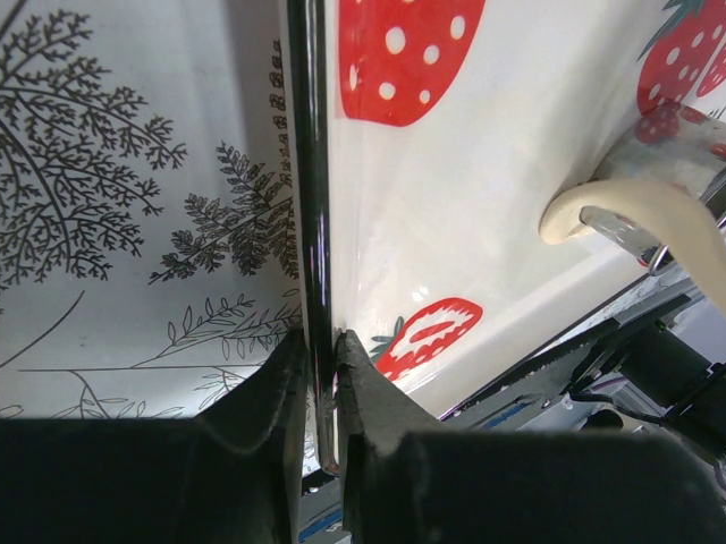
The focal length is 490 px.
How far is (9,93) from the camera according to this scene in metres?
0.06

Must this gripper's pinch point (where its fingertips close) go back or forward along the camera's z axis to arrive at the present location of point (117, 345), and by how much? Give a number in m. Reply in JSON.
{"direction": "back", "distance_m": 0.042}

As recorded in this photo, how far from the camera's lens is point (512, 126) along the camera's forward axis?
0.14 metres

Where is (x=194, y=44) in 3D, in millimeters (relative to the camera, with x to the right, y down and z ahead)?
(-27, -36, 75)

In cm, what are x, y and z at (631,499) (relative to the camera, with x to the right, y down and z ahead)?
(1.7, 1.4, 3.2)

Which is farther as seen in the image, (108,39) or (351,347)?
(351,347)

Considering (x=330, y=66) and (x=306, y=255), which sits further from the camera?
(x=306, y=255)

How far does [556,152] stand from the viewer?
16.5cm

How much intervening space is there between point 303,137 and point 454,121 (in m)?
0.04

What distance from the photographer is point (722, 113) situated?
23.8cm

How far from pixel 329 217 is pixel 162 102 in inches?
1.94

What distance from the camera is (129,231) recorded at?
0.294ft

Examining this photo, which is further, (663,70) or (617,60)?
(663,70)

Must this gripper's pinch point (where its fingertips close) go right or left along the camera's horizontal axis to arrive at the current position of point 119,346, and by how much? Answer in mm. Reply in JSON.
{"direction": "left", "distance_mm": 42}

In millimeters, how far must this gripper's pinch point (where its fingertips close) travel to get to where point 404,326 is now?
44

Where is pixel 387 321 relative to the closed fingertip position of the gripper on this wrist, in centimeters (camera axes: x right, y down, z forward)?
(2.2, -0.3, 2.2)

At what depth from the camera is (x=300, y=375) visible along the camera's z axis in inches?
4.08

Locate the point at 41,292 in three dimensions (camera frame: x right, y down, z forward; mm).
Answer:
(-60, 4, 86)

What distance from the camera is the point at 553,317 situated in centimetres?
29.4

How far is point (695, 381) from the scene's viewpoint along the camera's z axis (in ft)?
1.53

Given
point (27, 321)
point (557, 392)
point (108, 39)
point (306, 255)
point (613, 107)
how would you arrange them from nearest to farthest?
point (108, 39) < point (27, 321) < point (306, 255) < point (613, 107) < point (557, 392)

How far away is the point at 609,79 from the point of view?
0.507 ft

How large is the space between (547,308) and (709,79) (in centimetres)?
12.6

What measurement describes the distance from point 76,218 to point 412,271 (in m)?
0.10

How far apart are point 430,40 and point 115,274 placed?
0.08m

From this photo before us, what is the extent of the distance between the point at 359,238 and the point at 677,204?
4.43 inches

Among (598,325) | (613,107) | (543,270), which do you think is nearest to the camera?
(613,107)
